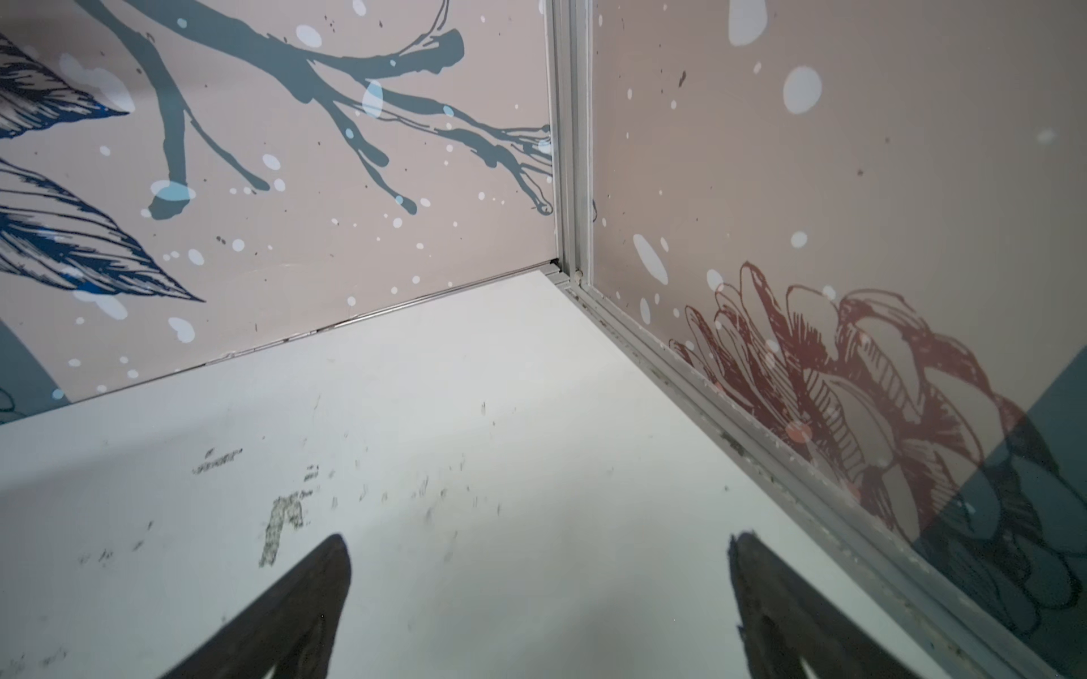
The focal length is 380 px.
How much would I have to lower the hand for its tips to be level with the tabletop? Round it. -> The drop is 13 centimetres.
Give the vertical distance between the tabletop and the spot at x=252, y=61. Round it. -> It's 23 centimetres up.
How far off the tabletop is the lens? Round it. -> The camera is at 22 centimetres.
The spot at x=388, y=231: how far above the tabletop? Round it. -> It's 7 centimetres up.
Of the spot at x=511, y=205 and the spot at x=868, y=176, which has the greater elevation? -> The spot at x=868, y=176 is higher.
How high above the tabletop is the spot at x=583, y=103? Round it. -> Its height is 17 centimetres.
